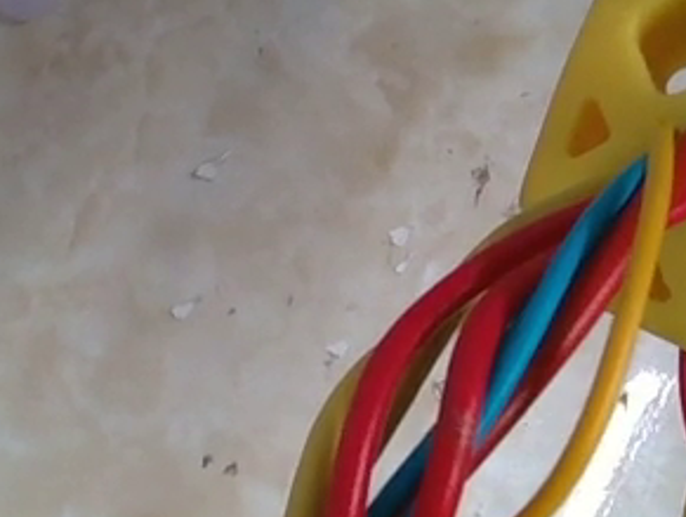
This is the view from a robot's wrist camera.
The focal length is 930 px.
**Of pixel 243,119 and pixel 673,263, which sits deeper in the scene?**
Pixel 243,119

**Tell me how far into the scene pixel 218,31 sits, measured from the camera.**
Around 34.4 cm

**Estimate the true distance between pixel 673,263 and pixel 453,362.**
Around 4.3 cm

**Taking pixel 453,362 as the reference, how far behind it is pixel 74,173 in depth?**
Around 24.9 cm

